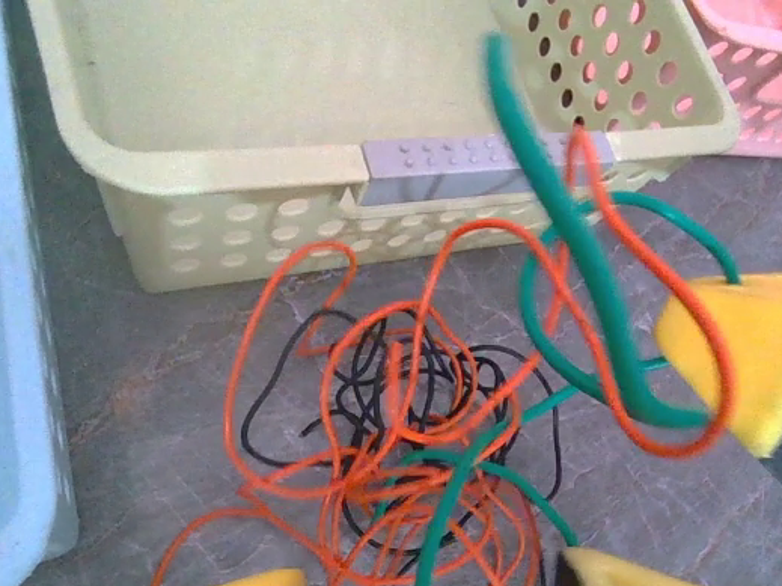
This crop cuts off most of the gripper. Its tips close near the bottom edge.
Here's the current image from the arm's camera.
Operator: Current distance from fingertips to the yellow-green basket at pixel <232, 226>? Tell me briefly.
Robot: approx 11.8 centimeters
